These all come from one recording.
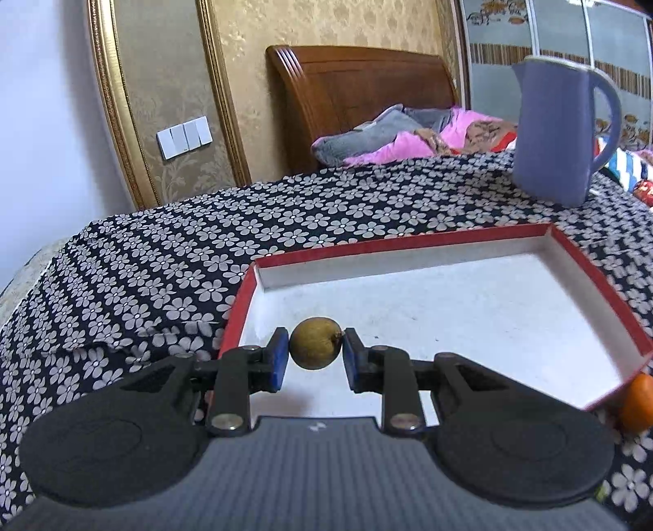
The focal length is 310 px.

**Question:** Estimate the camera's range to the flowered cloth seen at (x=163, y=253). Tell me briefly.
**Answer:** Approximately 0.391 metres.

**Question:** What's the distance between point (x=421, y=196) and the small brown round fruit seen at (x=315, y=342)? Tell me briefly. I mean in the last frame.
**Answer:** About 0.353 metres.

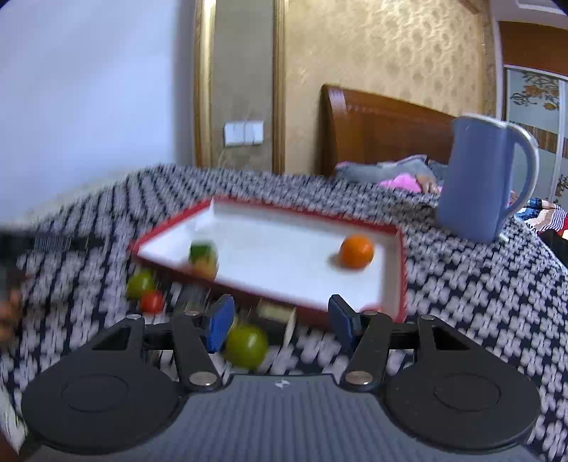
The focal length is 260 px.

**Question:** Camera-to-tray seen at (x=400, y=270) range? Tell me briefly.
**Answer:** Depth: 0.280 metres.

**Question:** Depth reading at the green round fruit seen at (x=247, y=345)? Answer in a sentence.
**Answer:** The camera is 0.187 metres from the green round fruit seen at (x=247, y=345).

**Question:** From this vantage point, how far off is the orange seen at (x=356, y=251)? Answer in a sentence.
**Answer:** That's 0.306 metres.

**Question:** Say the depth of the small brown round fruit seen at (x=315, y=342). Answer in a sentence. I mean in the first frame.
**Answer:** The camera is 0.129 metres from the small brown round fruit seen at (x=315, y=342).

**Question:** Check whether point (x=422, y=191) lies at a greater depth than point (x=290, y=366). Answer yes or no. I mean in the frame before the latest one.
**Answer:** yes

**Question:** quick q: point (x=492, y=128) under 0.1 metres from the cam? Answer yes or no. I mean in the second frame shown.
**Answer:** no

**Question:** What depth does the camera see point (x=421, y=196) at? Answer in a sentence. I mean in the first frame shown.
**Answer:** Point (x=421, y=196) sits about 0.420 metres away.

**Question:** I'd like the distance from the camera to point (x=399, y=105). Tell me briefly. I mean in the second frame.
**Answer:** 1.345 metres, roughly.

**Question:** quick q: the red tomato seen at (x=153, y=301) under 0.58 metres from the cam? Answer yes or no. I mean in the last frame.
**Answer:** yes

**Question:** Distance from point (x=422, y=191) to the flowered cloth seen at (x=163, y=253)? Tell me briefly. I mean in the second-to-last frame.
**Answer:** Estimated: 0.387 metres.

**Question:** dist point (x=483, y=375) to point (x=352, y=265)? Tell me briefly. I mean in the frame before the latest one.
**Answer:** Roughly 0.196 metres.

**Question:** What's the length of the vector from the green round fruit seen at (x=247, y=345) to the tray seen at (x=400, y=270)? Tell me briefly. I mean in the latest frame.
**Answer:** Roughly 0.191 metres.

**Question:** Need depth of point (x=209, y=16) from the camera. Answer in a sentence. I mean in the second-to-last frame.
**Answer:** I'd say 0.688 metres.

